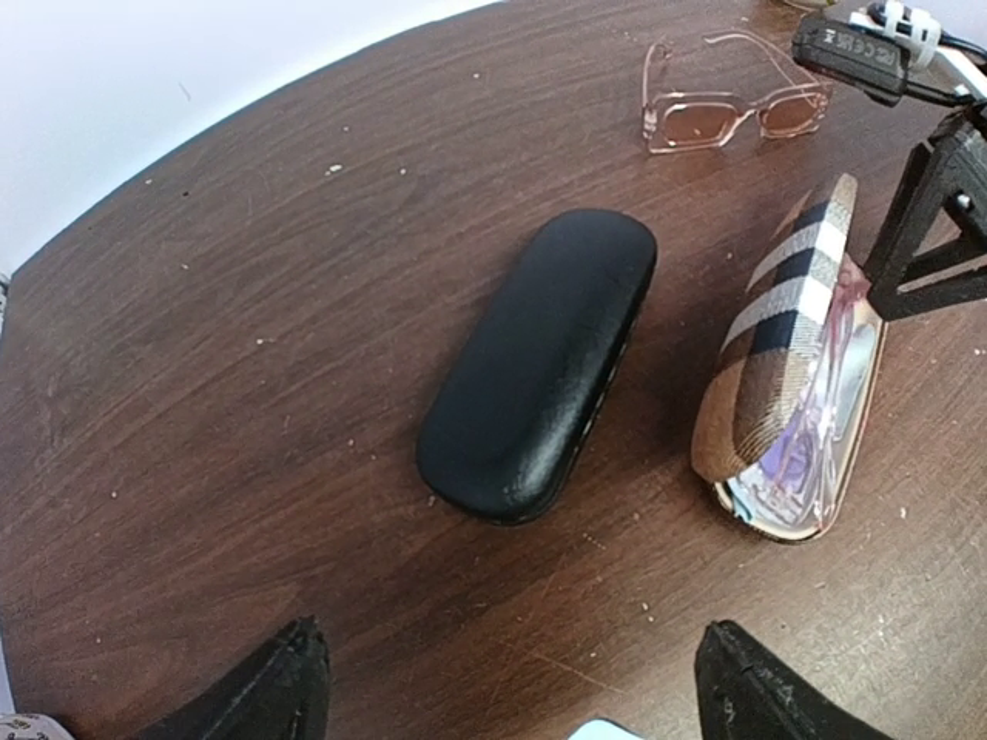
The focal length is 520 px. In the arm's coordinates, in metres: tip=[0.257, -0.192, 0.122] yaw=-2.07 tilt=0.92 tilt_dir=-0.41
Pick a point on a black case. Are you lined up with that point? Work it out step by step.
Black case: at (509, 420)
Spot straight below the gripper: (541, 646)
Error right in the image: about -0.010 m
Error up in the image: about 0.085 m
Image right, in the arm's axes = (cos(yaw), sin(yaw)) = (cos(-2.07), sin(-2.07)) = (-0.479, -0.878)
Image up, in the arm's axes = (-sin(yaw), cos(yaw)) = (0.878, -0.479)
Move = error right * image right + error up * image up = -0.010 * (-0.479, -0.878) + 0.085 * (0.878, -0.479) = (0.079, -0.032) m
Goal = tip + move = (0.257, -0.192) + (0.079, -0.032) = (0.336, -0.224) m
Length of the move = sqrt(0.079^2 + (-0.032)^2) = 0.085 m
Lined up (within 0.02 m)? 0.085 >= 0.02, so no
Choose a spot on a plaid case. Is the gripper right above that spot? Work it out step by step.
Plaid case: at (773, 346)
Spot straight below the gripper: (541, 646)
Error right in the image: about 0.081 m
Error up in the image: about 0.086 m
Image right, in the arm's axes = (cos(yaw), sin(yaw)) = (cos(-2.07), sin(-2.07)) = (-0.479, -0.878)
Image up, in the arm's axes = (-sin(yaw), cos(yaw)) = (0.878, -0.479)
Move = error right * image right + error up * image up = 0.081 * (-0.479, -0.878) + 0.086 * (0.878, -0.479) = (0.037, -0.112) m
Goal = tip + move = (0.257, -0.192) + (0.037, -0.112) = (0.294, -0.304) m
Length of the move = sqrt(0.037^2 + (-0.112)^2) = 0.118 m
Lined up (within 0.02 m)? 0.118 >= 0.02, so no
